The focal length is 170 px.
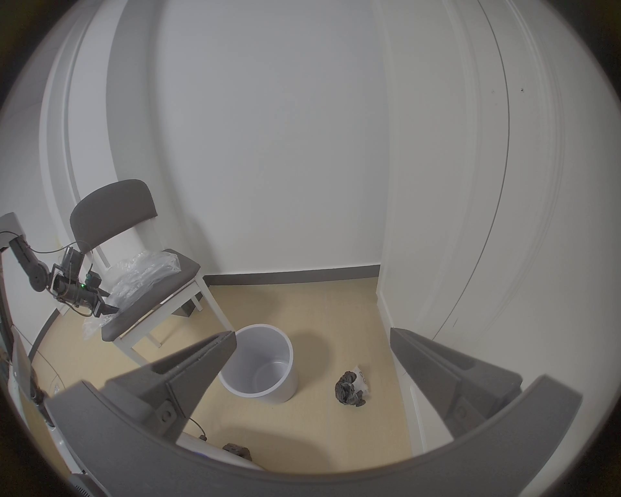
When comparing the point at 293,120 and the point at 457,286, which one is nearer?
the point at 457,286

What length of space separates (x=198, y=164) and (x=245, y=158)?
25.4 centimetres

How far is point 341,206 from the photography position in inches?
30.07

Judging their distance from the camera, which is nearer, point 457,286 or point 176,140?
point 457,286

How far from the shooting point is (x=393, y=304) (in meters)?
0.537

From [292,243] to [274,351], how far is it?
521 mm

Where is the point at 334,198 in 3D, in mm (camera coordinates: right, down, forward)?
(112, -232, 743)

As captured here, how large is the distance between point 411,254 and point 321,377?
1.760 feet

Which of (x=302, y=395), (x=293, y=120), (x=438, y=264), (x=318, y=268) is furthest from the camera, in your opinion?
(x=318, y=268)

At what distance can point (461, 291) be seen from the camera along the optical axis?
0.214m

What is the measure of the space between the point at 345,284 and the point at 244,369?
26.78 inches

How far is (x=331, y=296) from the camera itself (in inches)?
34.91

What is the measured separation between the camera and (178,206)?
30.33 inches

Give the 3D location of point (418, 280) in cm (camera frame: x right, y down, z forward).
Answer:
(26.7, 7.6, 36.7)

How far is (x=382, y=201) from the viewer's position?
73.7cm

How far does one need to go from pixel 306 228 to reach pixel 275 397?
0.700m

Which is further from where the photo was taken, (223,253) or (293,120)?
(223,253)

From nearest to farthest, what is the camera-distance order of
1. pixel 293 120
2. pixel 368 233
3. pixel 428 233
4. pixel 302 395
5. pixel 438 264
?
pixel 438 264 → pixel 428 233 → pixel 302 395 → pixel 293 120 → pixel 368 233

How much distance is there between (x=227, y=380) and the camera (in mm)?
363

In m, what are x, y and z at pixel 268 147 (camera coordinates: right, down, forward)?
(-0.177, -0.432, 0.635)

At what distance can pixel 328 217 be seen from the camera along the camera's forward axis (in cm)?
79.2

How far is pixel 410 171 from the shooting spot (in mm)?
351

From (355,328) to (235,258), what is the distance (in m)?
0.753
